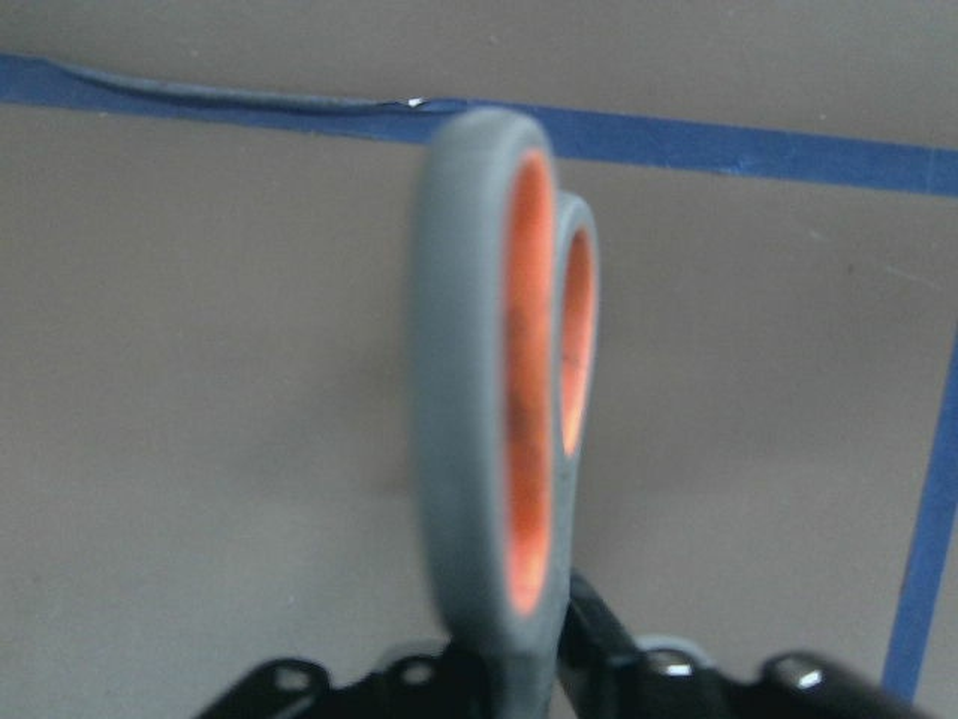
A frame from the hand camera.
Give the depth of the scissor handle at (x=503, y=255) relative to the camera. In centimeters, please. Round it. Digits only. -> 13
